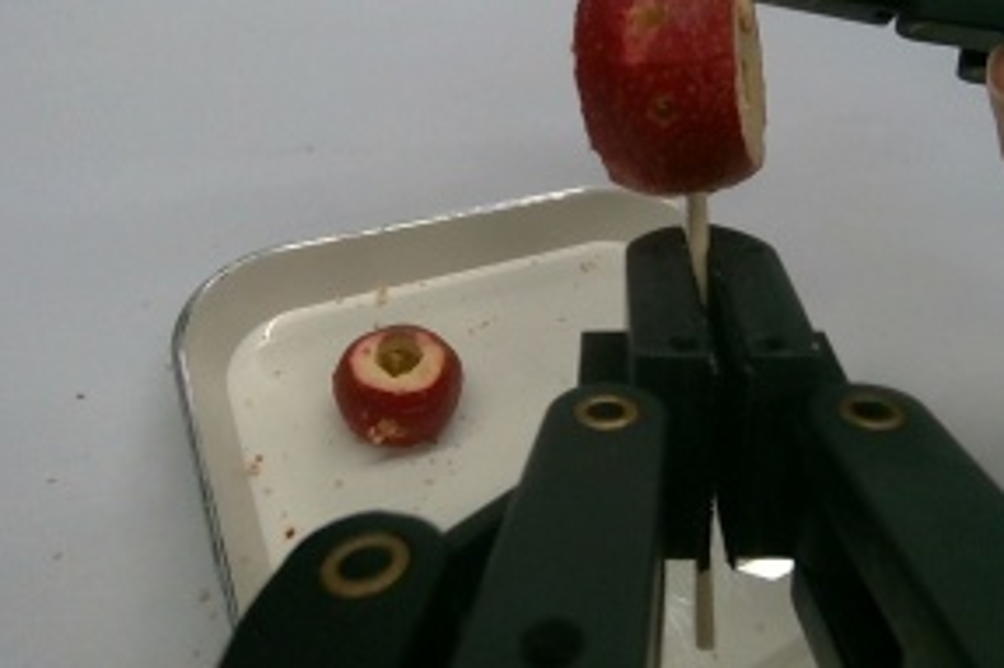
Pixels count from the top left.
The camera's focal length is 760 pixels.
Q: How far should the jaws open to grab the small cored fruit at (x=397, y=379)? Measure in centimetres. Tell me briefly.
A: Around 2.8 cm, I'd say.
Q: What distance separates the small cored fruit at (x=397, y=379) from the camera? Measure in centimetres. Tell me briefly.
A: Estimated at 17.3 cm.
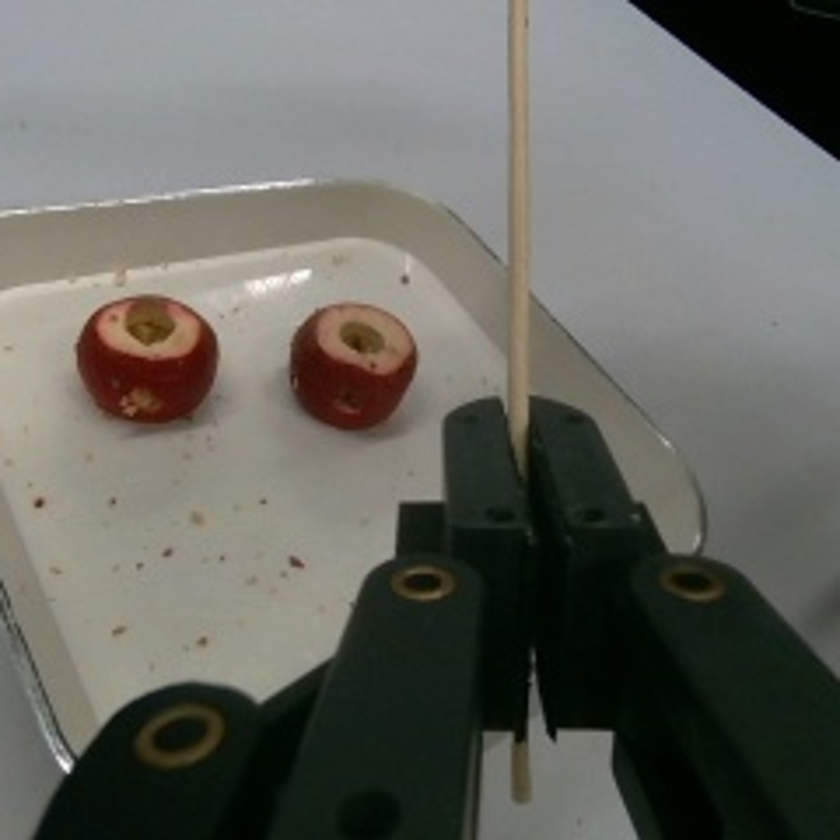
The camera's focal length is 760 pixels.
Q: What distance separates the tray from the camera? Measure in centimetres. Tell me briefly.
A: Estimated at 15.3 cm.
